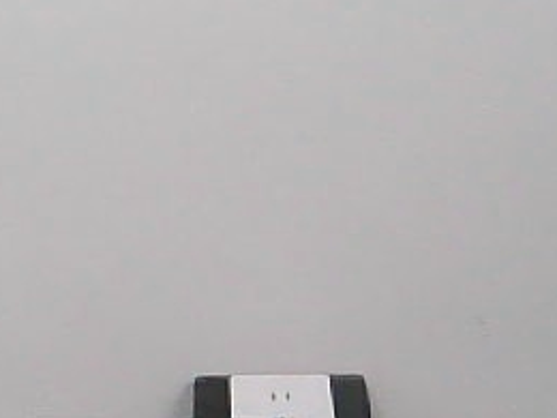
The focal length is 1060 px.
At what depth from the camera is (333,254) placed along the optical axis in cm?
90.3

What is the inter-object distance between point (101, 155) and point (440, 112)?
0.918 ft

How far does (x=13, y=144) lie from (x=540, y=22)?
0.438 meters

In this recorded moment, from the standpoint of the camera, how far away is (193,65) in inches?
34.22

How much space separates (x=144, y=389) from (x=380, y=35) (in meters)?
0.359

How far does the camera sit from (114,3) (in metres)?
0.857

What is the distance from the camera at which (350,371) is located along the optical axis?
3.022 feet

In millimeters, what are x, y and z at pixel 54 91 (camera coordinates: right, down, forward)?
(-185, -98, 866)

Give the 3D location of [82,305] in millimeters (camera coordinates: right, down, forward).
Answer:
(-168, 83, 899)

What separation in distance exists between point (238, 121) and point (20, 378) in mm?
295

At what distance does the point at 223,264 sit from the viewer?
899 mm

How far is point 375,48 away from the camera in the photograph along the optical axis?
0.875 meters

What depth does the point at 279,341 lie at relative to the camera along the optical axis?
91.4 centimetres

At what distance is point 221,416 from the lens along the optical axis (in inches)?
33.23

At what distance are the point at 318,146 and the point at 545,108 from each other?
0.183 m

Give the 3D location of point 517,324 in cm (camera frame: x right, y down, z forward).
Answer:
(19.9, 9.7, 92.1)

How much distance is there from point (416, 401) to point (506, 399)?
0.246 ft

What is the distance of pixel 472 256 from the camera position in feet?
2.983
